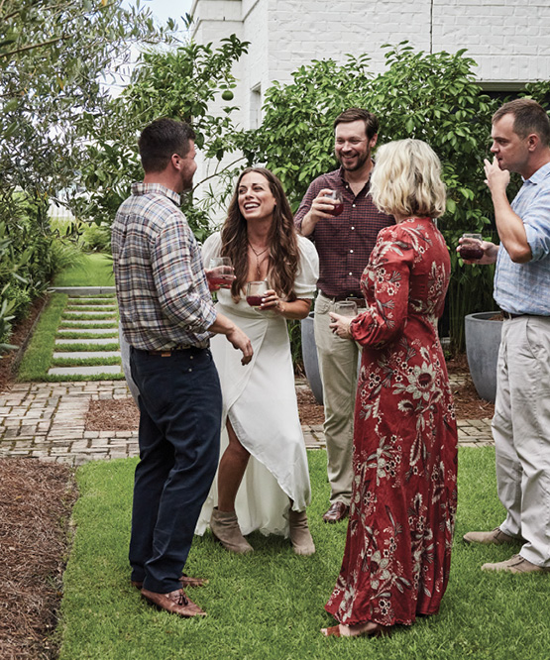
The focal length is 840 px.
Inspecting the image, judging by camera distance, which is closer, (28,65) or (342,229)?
(28,65)

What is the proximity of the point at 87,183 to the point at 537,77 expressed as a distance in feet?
24.0

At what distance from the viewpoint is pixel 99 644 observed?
361 cm

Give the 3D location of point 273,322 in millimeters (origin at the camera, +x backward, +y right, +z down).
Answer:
(-4500, -11, -40)

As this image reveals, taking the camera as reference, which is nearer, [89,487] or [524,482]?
[524,482]

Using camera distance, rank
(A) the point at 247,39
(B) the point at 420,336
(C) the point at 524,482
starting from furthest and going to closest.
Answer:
(A) the point at 247,39
(C) the point at 524,482
(B) the point at 420,336

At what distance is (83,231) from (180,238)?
4.44ft

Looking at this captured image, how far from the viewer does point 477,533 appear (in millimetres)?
4762

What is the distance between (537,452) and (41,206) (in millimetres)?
2830

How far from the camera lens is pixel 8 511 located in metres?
5.14

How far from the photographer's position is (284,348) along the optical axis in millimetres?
4574

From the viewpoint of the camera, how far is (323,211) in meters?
4.64

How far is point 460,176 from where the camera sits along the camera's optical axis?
28.3 ft

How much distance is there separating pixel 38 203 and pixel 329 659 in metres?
2.65

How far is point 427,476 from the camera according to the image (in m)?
3.53

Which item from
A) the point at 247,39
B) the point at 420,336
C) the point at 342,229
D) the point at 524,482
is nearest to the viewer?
the point at 420,336

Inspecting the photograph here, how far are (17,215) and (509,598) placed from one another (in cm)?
316

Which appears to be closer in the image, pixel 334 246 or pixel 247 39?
pixel 334 246

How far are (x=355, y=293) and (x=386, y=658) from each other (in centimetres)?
231

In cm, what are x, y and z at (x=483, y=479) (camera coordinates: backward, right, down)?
(-588, 145, 104)

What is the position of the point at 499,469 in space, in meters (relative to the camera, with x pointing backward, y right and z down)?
(-4.59, 1.22, 0.76)

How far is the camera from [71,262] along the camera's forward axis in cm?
1919

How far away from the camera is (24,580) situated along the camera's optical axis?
4.26 meters
